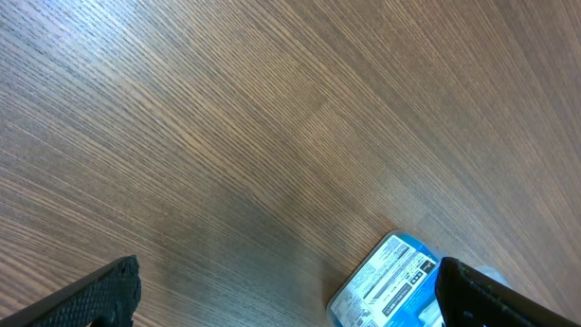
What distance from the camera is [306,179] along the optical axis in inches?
10.05

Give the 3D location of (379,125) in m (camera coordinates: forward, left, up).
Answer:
(0.268, -0.077, 0.033)

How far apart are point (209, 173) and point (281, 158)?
5.6 cm

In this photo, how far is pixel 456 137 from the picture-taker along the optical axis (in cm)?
30.2

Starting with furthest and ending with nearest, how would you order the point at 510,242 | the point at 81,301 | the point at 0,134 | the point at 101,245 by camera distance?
the point at 510,242
the point at 101,245
the point at 0,134
the point at 81,301

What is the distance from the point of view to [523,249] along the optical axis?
0.382 metres

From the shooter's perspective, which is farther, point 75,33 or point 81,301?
point 75,33

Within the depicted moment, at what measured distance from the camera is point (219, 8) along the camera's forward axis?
8.05 inches

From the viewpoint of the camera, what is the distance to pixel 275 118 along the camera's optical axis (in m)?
0.234

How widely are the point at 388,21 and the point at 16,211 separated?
0.296 m

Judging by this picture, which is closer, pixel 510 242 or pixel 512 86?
pixel 512 86

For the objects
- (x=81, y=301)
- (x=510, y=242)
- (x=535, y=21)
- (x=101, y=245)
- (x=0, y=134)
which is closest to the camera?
(x=81, y=301)

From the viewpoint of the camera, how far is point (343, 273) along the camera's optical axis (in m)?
0.290

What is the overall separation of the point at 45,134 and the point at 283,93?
15.7 cm

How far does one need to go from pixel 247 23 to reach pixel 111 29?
0.086 metres

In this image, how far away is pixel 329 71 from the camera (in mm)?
241

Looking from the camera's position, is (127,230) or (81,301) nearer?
(81,301)

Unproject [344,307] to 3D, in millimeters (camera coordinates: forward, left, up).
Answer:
(278, -49, -131)

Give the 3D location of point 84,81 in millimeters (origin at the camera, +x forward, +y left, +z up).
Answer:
(188, 127, 51)

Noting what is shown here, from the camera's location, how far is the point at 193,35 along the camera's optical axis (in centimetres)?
20.3

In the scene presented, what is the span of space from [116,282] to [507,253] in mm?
433

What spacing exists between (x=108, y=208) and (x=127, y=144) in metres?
0.047

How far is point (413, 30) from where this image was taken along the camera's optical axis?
0.849 ft
